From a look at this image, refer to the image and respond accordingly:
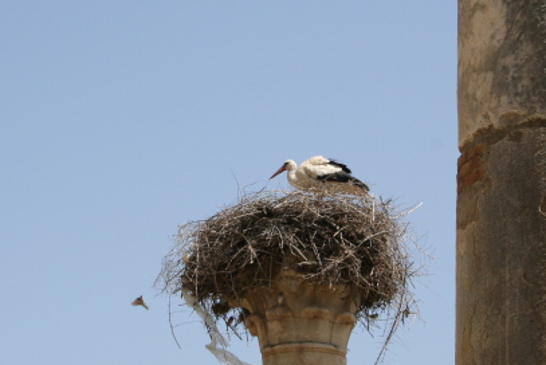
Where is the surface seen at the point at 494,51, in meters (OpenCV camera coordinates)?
(0.79, -0.47, 5.19)

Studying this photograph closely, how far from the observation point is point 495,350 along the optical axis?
480 cm

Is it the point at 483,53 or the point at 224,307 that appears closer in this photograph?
the point at 483,53

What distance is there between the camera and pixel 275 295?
473 inches

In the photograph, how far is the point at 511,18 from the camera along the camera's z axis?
17.0 ft

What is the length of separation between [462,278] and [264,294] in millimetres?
7091

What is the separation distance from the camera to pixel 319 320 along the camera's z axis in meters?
11.8

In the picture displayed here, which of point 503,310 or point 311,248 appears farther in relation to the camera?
point 311,248

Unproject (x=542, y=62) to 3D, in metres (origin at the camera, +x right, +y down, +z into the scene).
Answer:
(0.94, -0.42, 5.04)

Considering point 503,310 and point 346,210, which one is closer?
point 503,310

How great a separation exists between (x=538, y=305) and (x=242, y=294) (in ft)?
25.2

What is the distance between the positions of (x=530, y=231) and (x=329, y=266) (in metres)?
7.11

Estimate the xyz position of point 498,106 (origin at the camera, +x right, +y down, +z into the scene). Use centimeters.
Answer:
(80, -27, 512)

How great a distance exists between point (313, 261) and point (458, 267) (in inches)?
274

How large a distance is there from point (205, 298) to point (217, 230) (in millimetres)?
616

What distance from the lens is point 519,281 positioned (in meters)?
4.80

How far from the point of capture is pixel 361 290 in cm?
1233

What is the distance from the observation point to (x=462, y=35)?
17.8 ft

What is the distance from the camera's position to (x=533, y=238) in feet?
15.9

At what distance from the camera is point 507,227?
4916 millimetres

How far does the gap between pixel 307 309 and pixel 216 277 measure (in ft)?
3.73
